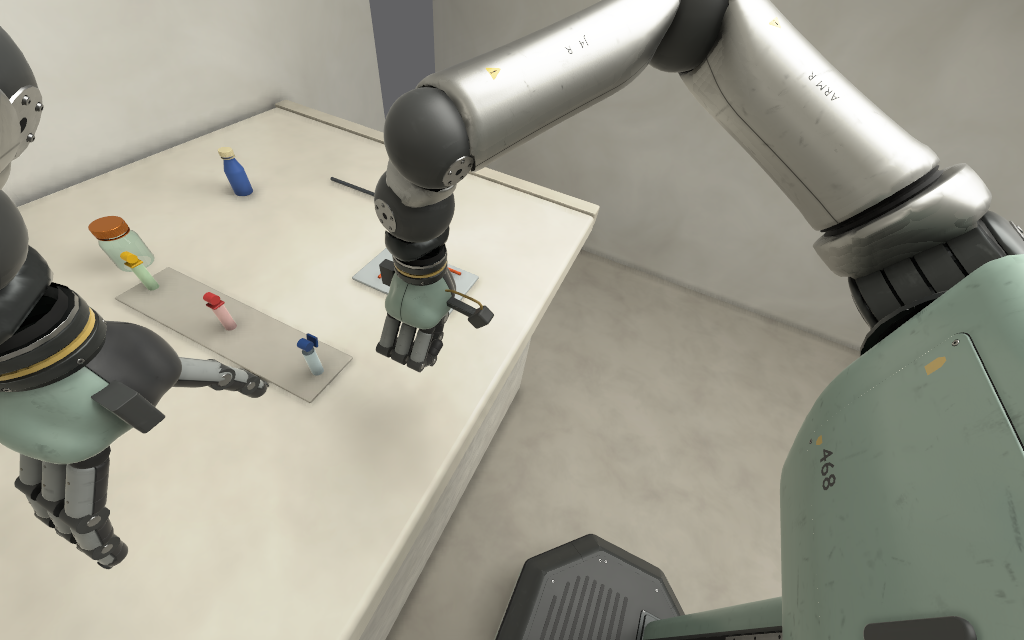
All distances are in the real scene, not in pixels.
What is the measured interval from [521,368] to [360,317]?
89.8cm

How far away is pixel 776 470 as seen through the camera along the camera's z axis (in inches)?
63.13

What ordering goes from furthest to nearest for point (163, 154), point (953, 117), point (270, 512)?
point (953, 117) → point (163, 154) → point (270, 512)

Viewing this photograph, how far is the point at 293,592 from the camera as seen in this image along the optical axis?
1.478ft

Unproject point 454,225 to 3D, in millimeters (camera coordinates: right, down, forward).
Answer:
(-140, -231, 944)

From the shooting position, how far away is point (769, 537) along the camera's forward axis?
142.7 centimetres

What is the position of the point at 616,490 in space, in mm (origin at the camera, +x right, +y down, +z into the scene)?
(400, 652, 1480)

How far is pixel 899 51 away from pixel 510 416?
192.1 cm

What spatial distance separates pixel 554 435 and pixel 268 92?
1.58m

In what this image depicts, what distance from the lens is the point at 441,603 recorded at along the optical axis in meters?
1.20

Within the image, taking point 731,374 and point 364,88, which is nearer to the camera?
point 364,88

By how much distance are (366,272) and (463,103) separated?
0.58m

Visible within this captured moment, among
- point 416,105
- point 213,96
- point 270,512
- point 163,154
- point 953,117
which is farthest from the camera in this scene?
point 953,117

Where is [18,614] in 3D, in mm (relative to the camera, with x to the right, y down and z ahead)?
(-528, 315, 414)

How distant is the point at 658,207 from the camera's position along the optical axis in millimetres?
2057

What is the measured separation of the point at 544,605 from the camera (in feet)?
3.32

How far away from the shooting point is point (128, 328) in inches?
10.12

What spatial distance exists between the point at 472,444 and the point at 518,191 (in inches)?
30.03

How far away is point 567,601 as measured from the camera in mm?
1023

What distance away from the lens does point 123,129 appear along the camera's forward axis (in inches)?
37.23

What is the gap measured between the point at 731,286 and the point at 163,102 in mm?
2467

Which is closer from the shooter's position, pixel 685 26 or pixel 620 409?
pixel 685 26

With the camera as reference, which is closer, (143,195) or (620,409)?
(143,195)
